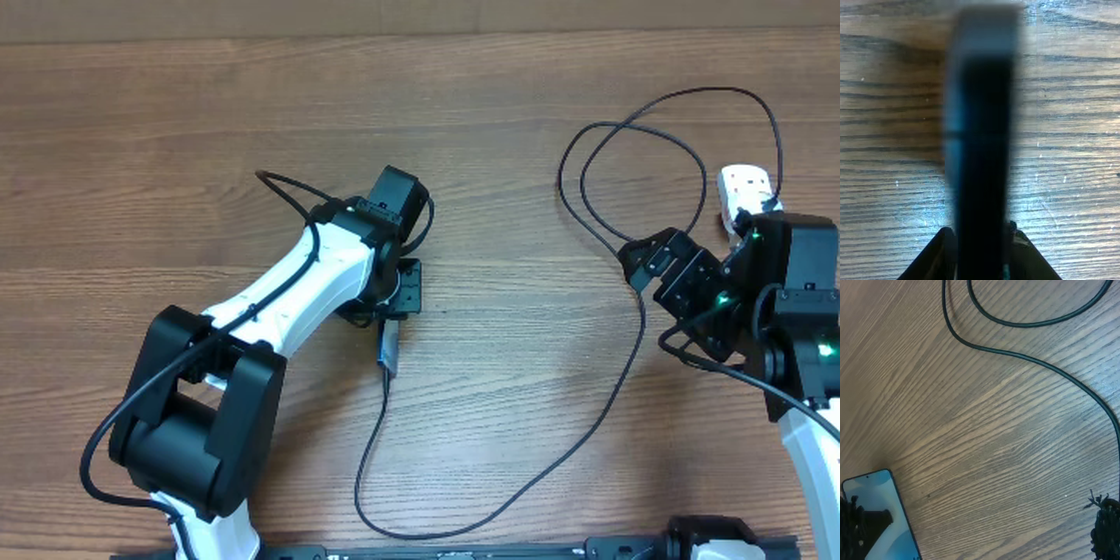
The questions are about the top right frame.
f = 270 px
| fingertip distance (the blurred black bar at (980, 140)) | 0.037 meters |
